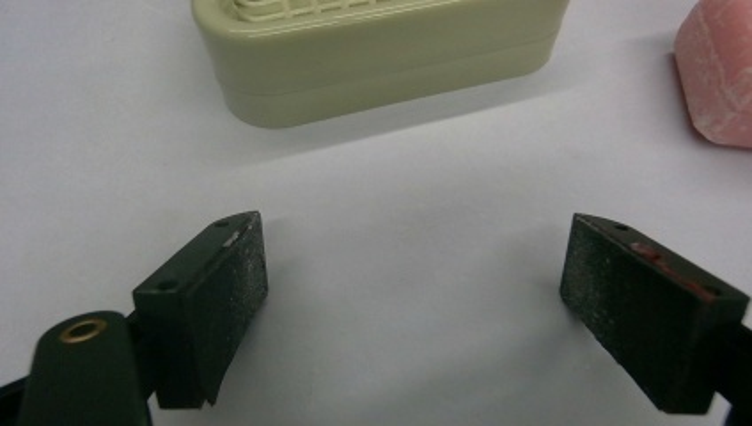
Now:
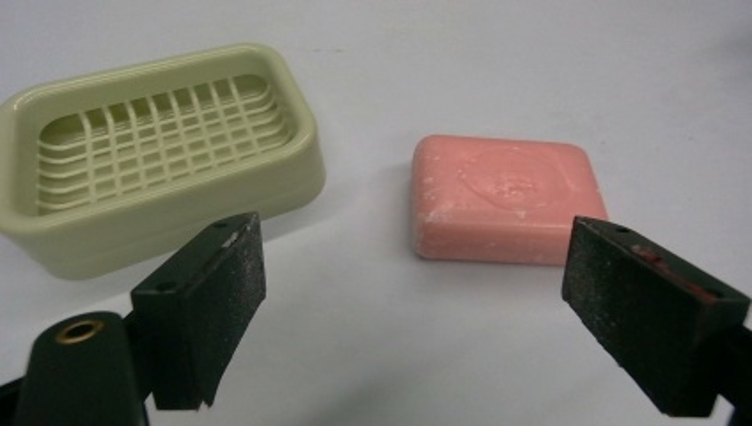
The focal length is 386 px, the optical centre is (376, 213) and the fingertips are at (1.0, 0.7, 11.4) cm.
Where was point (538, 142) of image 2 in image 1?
out of view
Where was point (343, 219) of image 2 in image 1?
[585, 92]
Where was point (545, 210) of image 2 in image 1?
out of view
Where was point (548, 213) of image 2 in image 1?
out of view
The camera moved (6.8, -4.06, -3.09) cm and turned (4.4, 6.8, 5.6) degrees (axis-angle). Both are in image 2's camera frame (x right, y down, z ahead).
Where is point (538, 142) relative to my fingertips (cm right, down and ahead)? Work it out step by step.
In image 1: out of view, so can't triangulate
Depth by eye ≈ 17.0 cm
Right of the camera = (x − centre x) × depth ÷ focal length = (538 − 376) × 17.0 ÷ 386 = 7.1 cm
Down from the camera = (y − centre y) × depth ÷ focal length = (142 − 213) × 17.0 ÷ 386 = -3.1 cm
From the fingertips = (right, down, depth) − fingertips = (7.1, -3.1, 17.0) − (1.0, 0.7, 11.4) = (6.1, -3.8, 5.6) cm
Is that point where the fingertips would close? no
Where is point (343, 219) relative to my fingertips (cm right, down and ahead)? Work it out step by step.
In image 1: (585, 92)
Lens distortion: small
Without the rotation = (585, 92) rotated by (-4.4, -6.8, -5.6) degrees = (515, 113)
Disparity in x = 515 − 343 = 172 px
Pixels from centre = 515 − 376 = 139 px
Depth = (focal length × move right − pixels from centre × move ahead) ÷ disparity = (386 × 6.8 − 139 × (-3.09)) ÷ 172 = (2624.8 − (-429.51)) ÷ 172 = 3054.31 ÷ 172 = 17.8 cm
Right of the camera = (x − centre x) × depth ÷ focal length = (343 − 376) × 17.8 ÷ 386 = -1.5 cm
Down from the camera = (y − centre y) × depth ÷ focal length = (219 − 213) × 17.8 ÷ 386 = 0.3 cm
From the fingertips = (right, down, depth) − fingertips = (-1.5, 0.3, 17.8) − (1.0, 0.7, 11.4) = (-2.5, -0.4, 6.4) cm
Is that point where the fingertips would close? no
